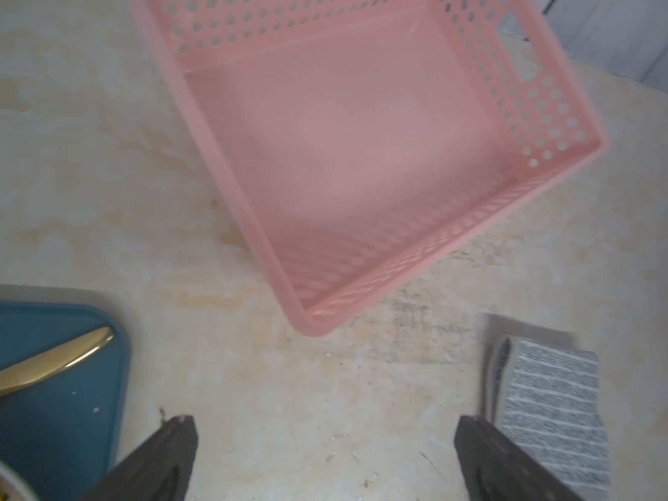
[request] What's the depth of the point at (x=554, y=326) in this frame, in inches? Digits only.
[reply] 12.9
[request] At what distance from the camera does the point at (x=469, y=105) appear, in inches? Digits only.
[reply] 13.5
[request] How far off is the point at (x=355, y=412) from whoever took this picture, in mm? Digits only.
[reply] 237
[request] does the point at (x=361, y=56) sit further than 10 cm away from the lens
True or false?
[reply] true
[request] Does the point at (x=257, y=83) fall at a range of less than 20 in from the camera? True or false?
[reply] true
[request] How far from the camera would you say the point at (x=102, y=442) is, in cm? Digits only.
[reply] 17.0
